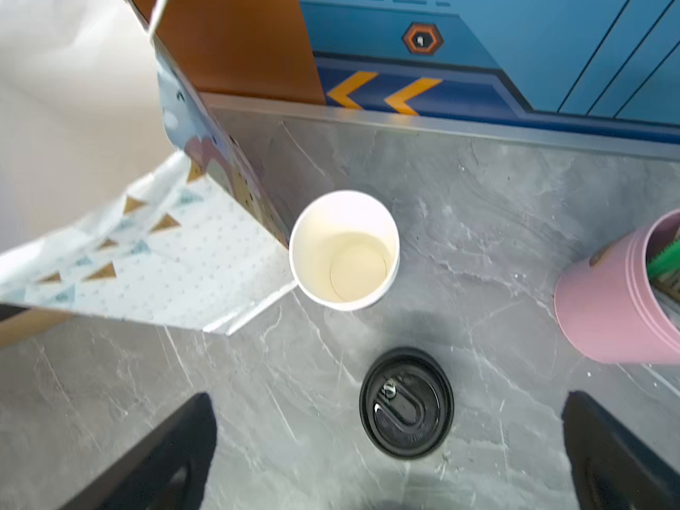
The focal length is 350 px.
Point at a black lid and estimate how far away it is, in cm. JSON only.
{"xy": [405, 386], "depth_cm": 32.5}
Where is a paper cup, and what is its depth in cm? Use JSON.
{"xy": [345, 238], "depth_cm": 33.9}
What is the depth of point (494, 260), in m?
0.420
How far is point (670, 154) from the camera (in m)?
0.466
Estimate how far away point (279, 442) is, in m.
0.360
